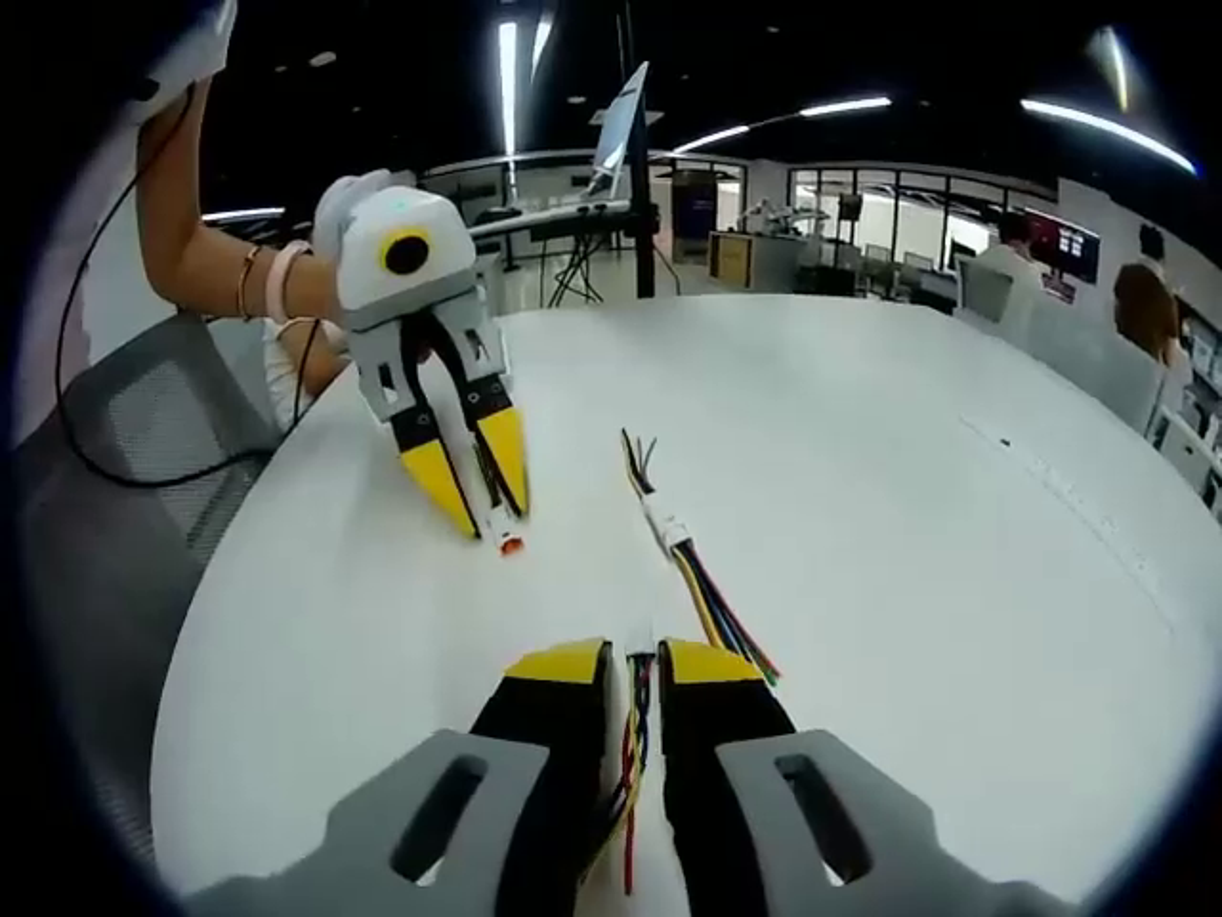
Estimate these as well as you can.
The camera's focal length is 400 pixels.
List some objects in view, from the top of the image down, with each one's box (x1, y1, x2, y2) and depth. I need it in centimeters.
computer monitor: [838, 193, 863, 224]; 345.7 cm
gray mesh chair: [863, 245, 895, 296]; 416.0 cm
gray mesh chair: [895, 252, 932, 298]; 366.6 cm

